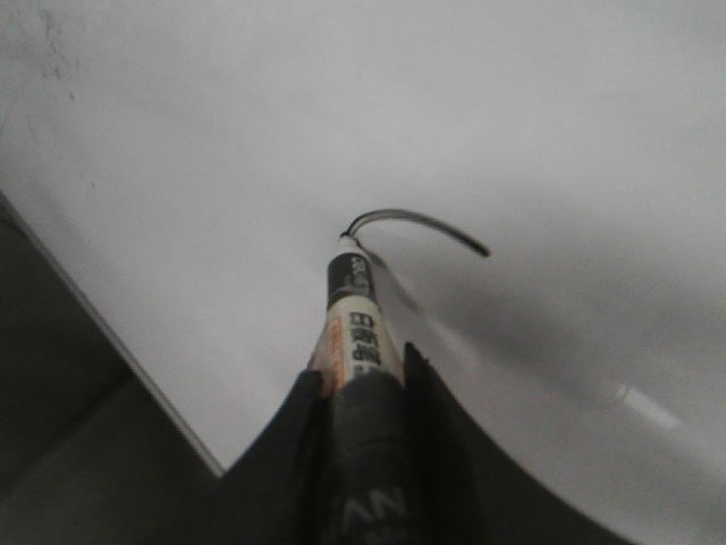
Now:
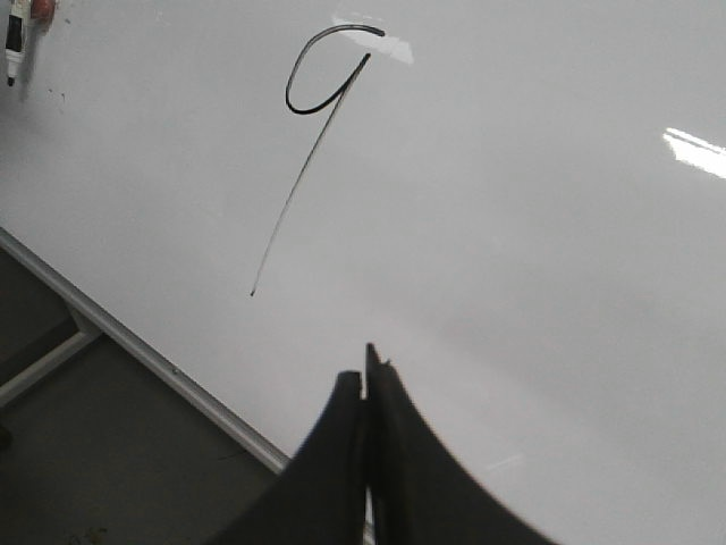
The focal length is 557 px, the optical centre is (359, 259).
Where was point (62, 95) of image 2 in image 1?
[78, 186]
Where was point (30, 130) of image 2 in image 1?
[62, 213]
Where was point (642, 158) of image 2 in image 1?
out of view
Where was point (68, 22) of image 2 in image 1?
[55, 96]
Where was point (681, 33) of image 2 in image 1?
out of view
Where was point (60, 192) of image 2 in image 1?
[107, 291]
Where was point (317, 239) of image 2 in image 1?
hidden
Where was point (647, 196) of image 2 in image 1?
out of view
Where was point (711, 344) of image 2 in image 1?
out of view
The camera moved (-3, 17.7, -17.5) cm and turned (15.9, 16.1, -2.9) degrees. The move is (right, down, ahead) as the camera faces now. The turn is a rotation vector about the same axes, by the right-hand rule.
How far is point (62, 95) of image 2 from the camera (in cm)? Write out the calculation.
In image 1: (78, 186)
Lens distortion: small
Without the rotation = (78, 186) rotated by (-15.9, -16.1, 2.9) degrees = (-156, 322)
Disparity in y = 322 - 95 = 227 px
Pixels from centre = 322 - 259 = 63 px
Depth = (focal length * move down - pixels from centre * move ahead) / disparity = (557 * 17.7 - 63 * (-17.5)) / 227 = (9858.9 - (-1102.5)) / 227 = 10961.4 / 227 = 48.3 cm
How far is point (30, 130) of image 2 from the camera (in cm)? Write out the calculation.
In image 1: (62, 213)
Lens distortion: small
Without the rotation = (62, 213) rotated by (-15.9, -16.1, 2.9) degrees = (-189, 354)
Disparity in y = 354 - 130 = 224 px
Pixels from centre = 354 - 259 = 95 px
Depth = (focal length * move down - pixels from centre * move ahead) / disparity = (557 * 17.7 - 95 * (-17.5)) / 224 = (9858.9 - (-1662.5)) / 224 = 11521.4 / 224 = 51.4 cm
